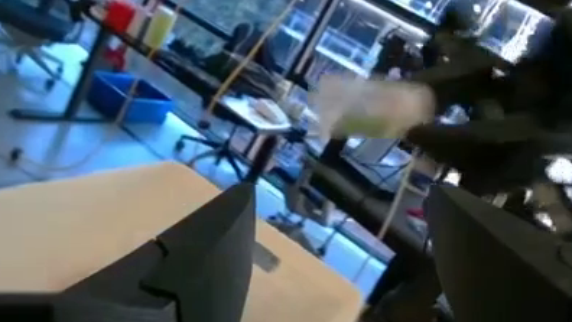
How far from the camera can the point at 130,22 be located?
2.44 m

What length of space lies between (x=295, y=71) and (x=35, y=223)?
11.146ft

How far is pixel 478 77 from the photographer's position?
30.0 centimetres

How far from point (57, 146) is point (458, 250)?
2.89m

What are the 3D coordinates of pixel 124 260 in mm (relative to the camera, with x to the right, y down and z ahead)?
(-24, 15, 71)

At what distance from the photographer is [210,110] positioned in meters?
2.21

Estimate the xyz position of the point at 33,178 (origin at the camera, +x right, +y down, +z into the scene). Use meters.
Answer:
(-1.218, 0.081, 2.301)

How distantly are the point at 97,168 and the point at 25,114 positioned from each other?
57.7cm

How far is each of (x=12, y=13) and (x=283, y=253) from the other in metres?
3.16

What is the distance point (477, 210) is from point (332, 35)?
3.67m

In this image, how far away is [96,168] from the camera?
2.65 m

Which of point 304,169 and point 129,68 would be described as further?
point 129,68

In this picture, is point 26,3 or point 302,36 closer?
point 26,3

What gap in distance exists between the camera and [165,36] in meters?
2.44

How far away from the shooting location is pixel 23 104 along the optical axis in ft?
9.44

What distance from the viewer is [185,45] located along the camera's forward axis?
8.814 ft

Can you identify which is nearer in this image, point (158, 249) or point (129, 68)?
point (158, 249)

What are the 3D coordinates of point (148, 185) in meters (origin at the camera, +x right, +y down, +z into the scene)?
(-0.173, 0.030, 0.598)

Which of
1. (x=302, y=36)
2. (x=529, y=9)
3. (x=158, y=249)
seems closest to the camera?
(x=158, y=249)

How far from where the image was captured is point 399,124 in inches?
10.83

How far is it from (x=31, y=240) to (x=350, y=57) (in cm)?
334.9

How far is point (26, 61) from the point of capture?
3.44m

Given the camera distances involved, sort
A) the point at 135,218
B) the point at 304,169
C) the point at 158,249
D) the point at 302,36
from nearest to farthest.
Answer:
the point at 158,249, the point at 135,218, the point at 304,169, the point at 302,36
